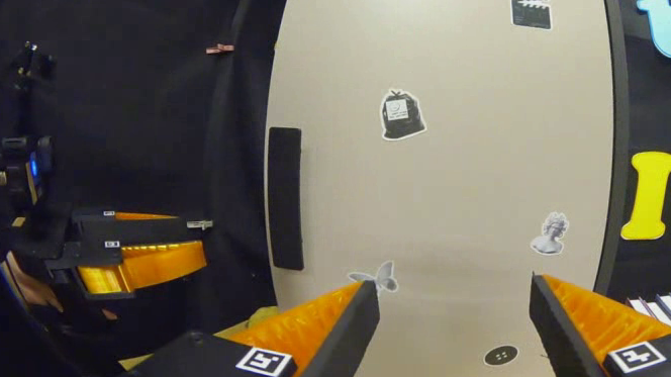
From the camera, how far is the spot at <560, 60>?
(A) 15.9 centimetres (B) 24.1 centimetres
(B) 24.1 centimetres
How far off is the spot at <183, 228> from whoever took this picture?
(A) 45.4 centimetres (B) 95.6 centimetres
(B) 95.6 centimetres
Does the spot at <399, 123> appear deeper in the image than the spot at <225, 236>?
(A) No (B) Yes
(A) No
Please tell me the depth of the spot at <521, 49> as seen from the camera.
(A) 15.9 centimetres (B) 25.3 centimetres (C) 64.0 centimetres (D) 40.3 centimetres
(B) 25.3 centimetres
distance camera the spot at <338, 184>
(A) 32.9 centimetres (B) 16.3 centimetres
(A) 32.9 centimetres
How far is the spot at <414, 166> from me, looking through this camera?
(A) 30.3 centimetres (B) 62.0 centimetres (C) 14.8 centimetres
(A) 30.3 centimetres
